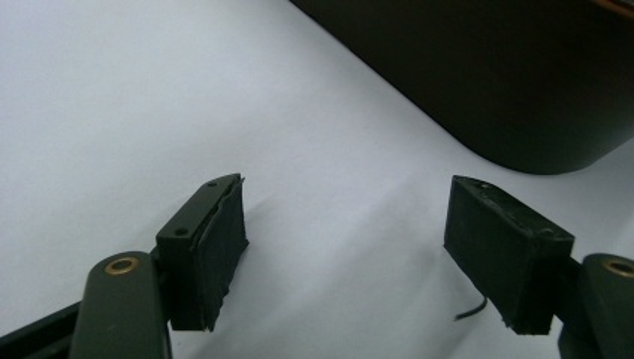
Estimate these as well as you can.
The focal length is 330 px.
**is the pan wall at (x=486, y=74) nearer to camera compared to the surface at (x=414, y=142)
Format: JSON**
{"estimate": true}

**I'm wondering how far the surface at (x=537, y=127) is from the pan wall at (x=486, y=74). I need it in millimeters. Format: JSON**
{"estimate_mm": 26}

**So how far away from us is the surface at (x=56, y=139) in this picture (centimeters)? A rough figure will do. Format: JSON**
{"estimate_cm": 12}

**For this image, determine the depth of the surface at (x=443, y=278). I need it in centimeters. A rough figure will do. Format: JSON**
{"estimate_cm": 11}

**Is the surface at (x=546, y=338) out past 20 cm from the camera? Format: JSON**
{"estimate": false}

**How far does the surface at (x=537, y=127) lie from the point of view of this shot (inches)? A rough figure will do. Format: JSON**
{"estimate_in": 4}

